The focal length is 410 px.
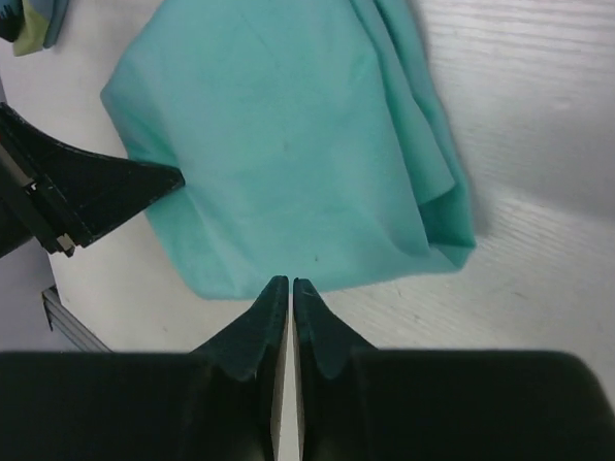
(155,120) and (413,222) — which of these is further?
(155,120)

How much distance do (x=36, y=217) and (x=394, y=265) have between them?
0.214 m

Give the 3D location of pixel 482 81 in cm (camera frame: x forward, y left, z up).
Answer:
(16.9, -7.2, 6.2)

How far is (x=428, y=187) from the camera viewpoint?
0.182 m

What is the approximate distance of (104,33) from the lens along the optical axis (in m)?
0.313

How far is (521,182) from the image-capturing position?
174mm

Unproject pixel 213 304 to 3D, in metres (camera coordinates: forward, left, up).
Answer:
(0.360, 0.084, -0.066)

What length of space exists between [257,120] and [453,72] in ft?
0.333

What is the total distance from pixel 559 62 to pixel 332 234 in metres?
0.121

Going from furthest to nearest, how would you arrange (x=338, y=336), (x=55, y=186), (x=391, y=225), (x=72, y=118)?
(x=72, y=118) > (x=55, y=186) > (x=391, y=225) > (x=338, y=336)

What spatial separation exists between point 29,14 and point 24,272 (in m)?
0.464

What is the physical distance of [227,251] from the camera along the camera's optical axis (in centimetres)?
28.2

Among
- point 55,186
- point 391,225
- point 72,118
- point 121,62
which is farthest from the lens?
point 72,118

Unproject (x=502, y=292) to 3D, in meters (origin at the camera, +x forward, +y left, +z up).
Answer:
(0.196, -0.094, -0.030)

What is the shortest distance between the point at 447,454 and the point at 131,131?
0.323 m

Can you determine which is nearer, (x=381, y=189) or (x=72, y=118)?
(x=381, y=189)

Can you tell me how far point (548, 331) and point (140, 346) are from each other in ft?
1.501

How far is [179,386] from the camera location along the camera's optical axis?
3.1 cm

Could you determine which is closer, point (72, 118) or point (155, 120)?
point (155, 120)

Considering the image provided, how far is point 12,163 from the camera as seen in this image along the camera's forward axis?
0.238 m

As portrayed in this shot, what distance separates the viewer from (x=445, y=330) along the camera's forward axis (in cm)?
22.3

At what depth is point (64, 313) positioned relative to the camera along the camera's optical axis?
650mm

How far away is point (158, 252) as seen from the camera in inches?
15.21
